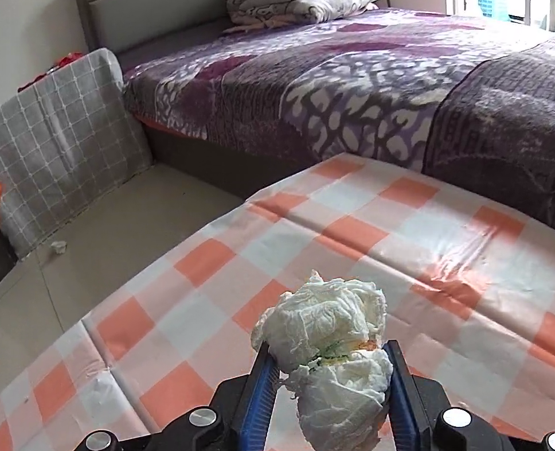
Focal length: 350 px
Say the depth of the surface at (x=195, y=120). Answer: 34.0 inches
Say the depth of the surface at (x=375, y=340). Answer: 4.0 inches
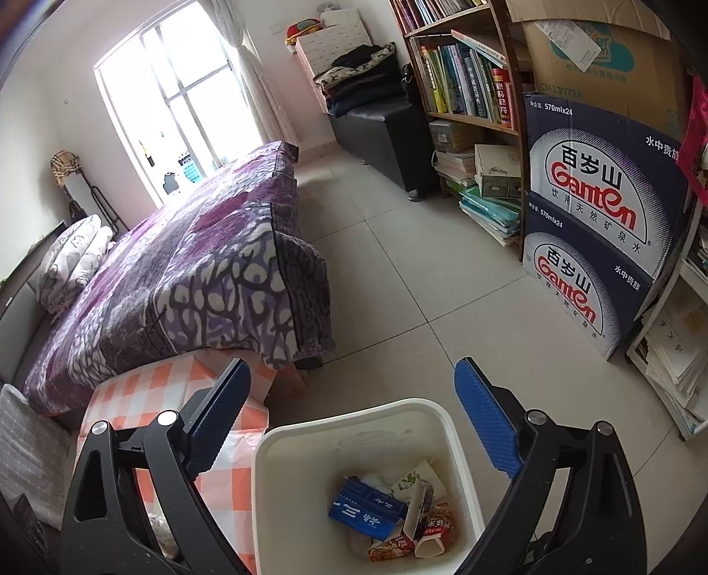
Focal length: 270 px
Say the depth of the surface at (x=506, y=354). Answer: 20.3 inches
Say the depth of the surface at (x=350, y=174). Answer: 62.2 inches
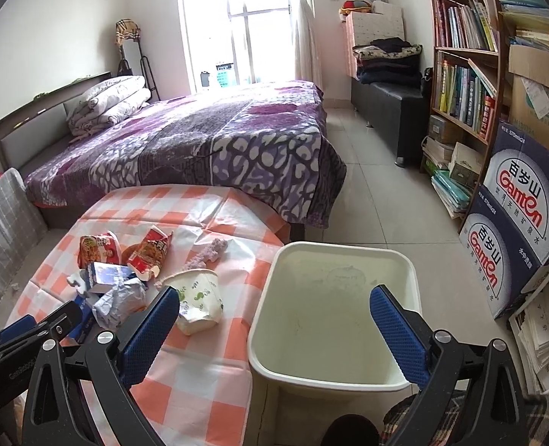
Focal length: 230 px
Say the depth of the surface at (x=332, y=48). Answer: 71.8 inches
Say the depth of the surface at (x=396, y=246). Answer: 27.5 inches
